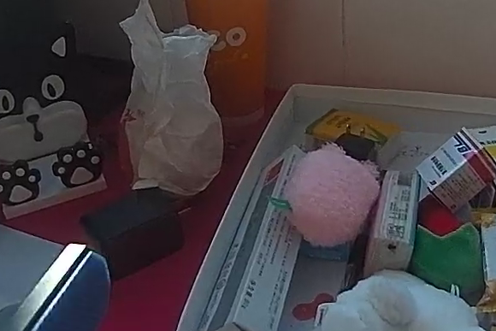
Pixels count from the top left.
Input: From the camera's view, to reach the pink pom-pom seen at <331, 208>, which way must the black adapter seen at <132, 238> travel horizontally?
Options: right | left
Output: right
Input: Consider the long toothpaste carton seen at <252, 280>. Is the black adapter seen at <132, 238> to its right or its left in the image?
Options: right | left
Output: left
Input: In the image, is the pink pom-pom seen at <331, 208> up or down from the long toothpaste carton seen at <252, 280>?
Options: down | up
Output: up
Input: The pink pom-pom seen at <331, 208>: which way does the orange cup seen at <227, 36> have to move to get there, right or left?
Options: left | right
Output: right
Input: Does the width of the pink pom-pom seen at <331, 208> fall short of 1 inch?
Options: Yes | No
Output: No
